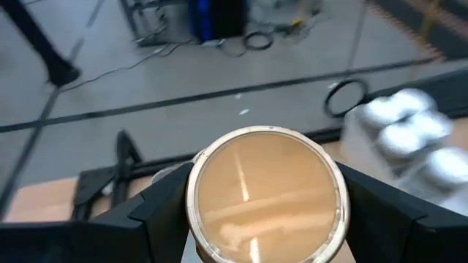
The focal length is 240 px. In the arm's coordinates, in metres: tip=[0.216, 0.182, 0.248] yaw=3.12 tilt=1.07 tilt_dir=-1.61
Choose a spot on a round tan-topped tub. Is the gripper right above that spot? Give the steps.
Round tan-topped tub: at (267, 193)
Going straight down, the gripper lands at: (257, 174)
Offset right in the image ≈ 0.001 m
Offset up in the image ≈ -0.016 m
Image right, in the arm's axes = (cos(yaw), sin(yaw)) = (cos(3.12), sin(3.12)) = (-1.000, 0.022)
Image up, in the arm's axes = (-sin(yaw), cos(yaw)) = (-0.022, -1.000)
Move = offset right · image right + offset up · image up = 0.001 · (-1.000, 0.022) + (-0.016) · (-0.022, -1.000) = (-0.001, 0.016) m
New position = tip + move = (0.216, 0.182) + (-0.001, 0.016) = (0.215, 0.198) m
Length of the move = √((-0.001)² + 0.016²) = 0.016 m
Lined up (within 0.02 m)? 0.016 < 0.02, so yes
